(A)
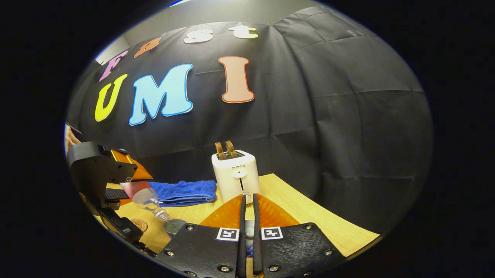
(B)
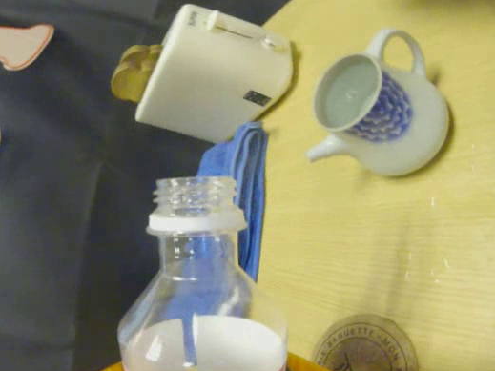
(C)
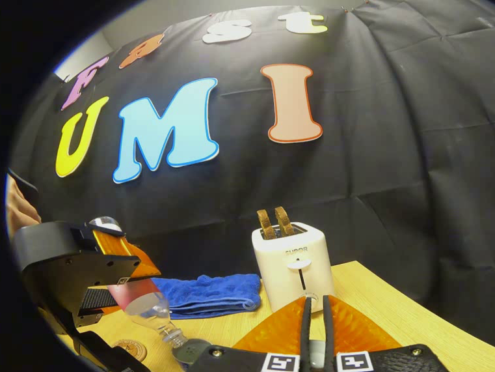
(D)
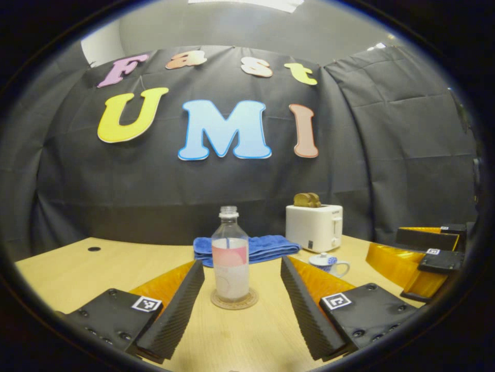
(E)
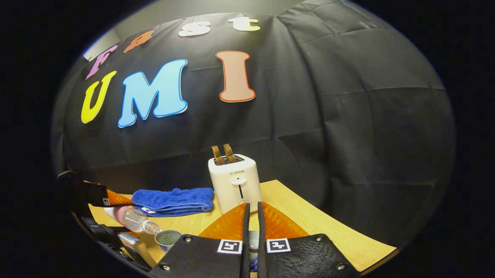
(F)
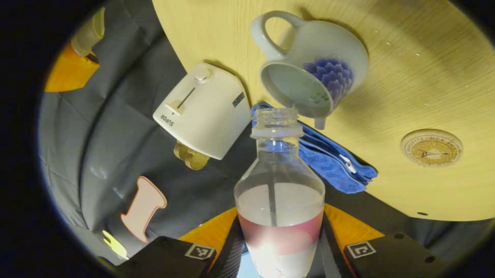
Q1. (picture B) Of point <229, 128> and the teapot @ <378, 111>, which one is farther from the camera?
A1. Point <229, 128>.

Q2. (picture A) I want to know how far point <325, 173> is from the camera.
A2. 0.439 m.

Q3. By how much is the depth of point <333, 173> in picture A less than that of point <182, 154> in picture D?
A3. 0.204 m.

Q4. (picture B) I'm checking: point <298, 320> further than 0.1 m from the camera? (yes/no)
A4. Yes.

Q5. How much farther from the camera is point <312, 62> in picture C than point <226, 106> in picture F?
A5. 0.306 m.

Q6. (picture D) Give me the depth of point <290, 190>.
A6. 0.706 m.

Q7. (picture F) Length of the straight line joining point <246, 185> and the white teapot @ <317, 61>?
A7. 0.102 m.

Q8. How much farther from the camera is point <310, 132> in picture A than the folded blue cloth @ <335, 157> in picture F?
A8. 0.207 m.

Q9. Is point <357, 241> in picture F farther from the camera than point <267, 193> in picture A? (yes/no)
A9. No.

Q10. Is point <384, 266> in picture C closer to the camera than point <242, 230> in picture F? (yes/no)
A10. No.

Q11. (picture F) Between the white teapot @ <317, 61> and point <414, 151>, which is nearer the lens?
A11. The white teapot @ <317, 61>.

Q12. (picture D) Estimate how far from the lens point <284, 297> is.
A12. 0.251 m.

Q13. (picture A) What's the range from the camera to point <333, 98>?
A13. 0.397 m.

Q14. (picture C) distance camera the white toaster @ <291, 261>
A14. 0.296 m.

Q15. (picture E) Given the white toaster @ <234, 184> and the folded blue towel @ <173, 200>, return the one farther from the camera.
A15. The folded blue towel.

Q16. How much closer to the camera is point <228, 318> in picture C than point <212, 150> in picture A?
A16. 0.195 m.

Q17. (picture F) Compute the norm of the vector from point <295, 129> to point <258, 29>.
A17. 0.081 m.

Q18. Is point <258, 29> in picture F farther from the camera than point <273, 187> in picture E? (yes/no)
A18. No.

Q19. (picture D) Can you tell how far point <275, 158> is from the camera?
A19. 0.700 m.

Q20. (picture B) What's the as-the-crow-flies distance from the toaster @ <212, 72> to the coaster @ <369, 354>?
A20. 0.343 m.

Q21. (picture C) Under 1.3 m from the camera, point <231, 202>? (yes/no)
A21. Yes.

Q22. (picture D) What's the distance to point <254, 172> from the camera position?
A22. 0.671 m.

